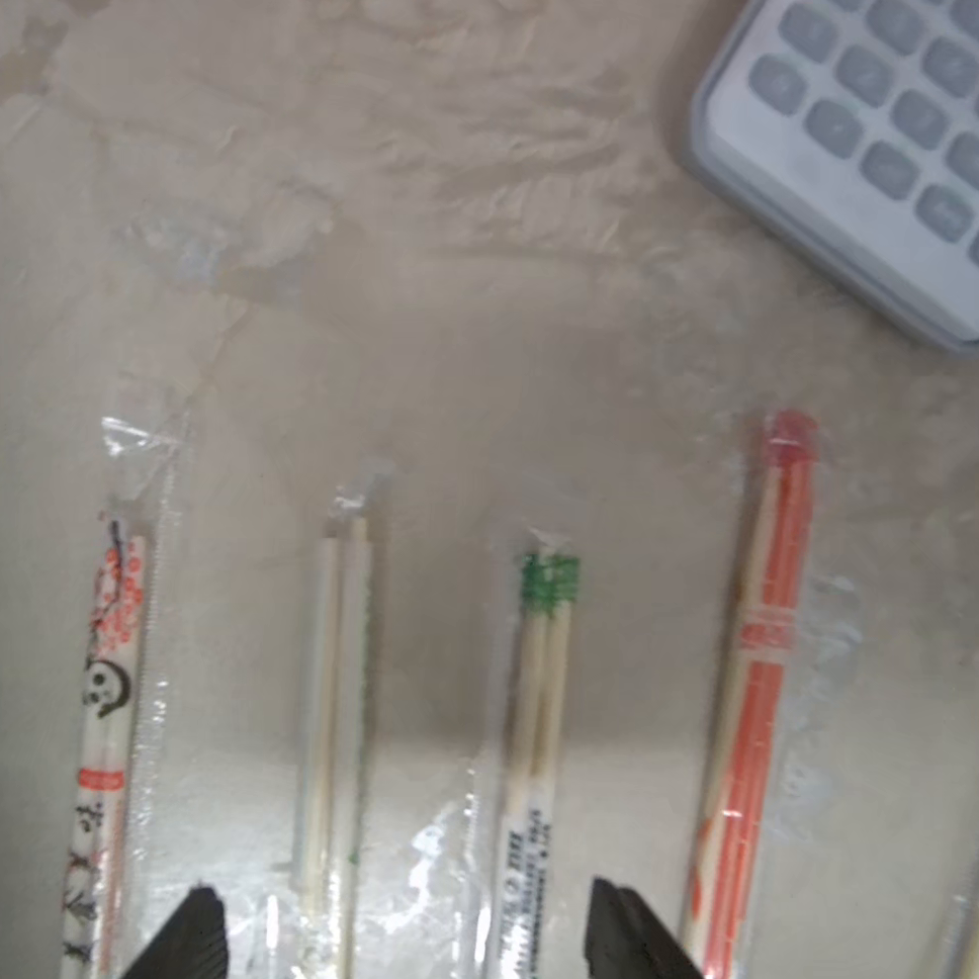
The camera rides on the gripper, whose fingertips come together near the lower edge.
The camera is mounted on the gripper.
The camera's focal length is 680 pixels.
<question>Which way should the end effector shift to line up with the white calculator, left or right?</question>
<answer>right</answer>
<question>From the hand camera, give the white calculator's vertical offset from the gripper centerline.</question>
<answer>104 millimetres up</answer>
<question>How far in front of the tool tip does the white calculator sit along the gripper's axis, ignoring sideways offset?</question>
<answer>100 millimetres</answer>
